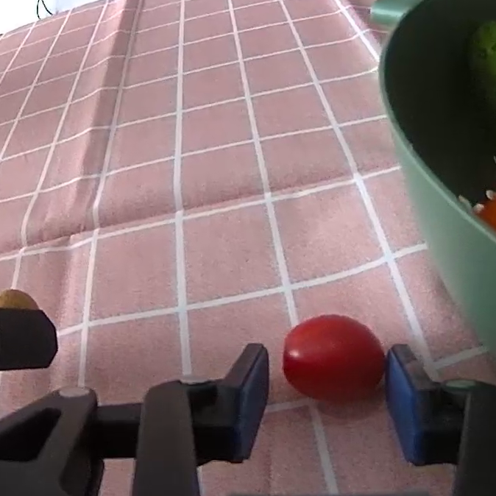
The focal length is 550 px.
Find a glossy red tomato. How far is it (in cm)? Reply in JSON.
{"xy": [335, 360], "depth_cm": 14.6}
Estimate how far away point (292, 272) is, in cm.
19.9
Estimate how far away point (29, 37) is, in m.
0.41
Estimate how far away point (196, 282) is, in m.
0.20
